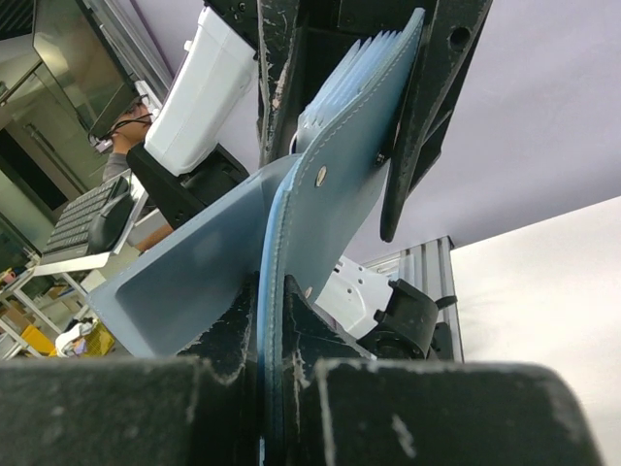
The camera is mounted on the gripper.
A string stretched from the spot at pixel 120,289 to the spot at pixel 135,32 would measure twenty-seven inches.
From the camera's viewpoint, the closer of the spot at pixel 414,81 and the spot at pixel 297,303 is the spot at pixel 297,303.
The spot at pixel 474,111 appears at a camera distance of twenty-five inches.
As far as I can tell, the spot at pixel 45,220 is one hundred eighty-five inches from the camera.
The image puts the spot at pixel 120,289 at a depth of four inches.
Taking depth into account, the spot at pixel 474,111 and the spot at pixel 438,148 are nineteen inches apart.
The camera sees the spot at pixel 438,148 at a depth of eight inches.
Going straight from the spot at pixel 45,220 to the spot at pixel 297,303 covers two hundred nineteen inches.
